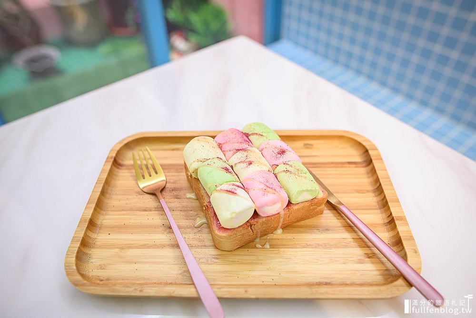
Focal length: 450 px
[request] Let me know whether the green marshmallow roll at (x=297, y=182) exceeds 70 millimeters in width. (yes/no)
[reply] No.
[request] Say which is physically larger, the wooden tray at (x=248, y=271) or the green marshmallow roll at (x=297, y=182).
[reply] The wooden tray.
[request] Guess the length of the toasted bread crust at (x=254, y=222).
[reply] 109 millimeters.
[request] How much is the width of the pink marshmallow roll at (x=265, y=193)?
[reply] 30 millimeters.
